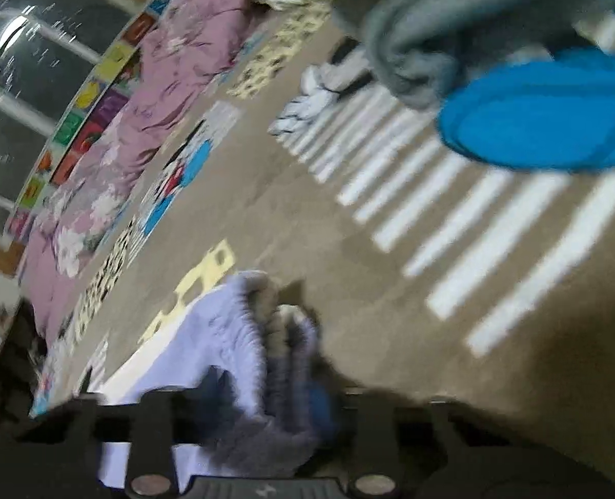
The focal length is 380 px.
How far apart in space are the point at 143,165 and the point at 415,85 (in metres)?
1.163

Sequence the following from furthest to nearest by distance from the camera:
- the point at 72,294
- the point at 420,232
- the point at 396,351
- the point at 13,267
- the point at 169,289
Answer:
the point at 13,267, the point at 72,294, the point at 169,289, the point at 420,232, the point at 396,351

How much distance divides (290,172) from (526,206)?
185mm

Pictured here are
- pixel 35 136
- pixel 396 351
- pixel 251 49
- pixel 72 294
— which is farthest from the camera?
pixel 35 136

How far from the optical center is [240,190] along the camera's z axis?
334 mm

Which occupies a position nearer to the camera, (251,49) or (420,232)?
(420,232)

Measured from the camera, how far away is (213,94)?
869mm

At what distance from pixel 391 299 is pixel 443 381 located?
4.2 centimetres

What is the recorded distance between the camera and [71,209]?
4.104 feet

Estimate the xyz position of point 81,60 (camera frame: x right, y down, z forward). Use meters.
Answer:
(-0.903, -0.823, 1.245)

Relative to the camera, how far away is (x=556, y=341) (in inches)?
3.40

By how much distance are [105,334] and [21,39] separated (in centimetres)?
154.9

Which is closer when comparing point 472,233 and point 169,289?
point 472,233

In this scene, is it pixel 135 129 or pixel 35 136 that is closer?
pixel 135 129

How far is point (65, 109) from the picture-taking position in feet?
4.343

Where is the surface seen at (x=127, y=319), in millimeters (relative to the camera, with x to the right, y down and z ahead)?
(-204, 78, 394)

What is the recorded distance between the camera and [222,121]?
0.585 metres

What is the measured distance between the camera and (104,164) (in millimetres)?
1224

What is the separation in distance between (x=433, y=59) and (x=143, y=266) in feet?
1.352

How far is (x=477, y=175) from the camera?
14.0 centimetres

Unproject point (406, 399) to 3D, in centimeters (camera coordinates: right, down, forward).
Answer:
(3.3, 4.7, 11.2)

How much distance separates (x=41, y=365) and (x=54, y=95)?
126.4 cm

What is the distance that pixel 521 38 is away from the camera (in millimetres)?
151
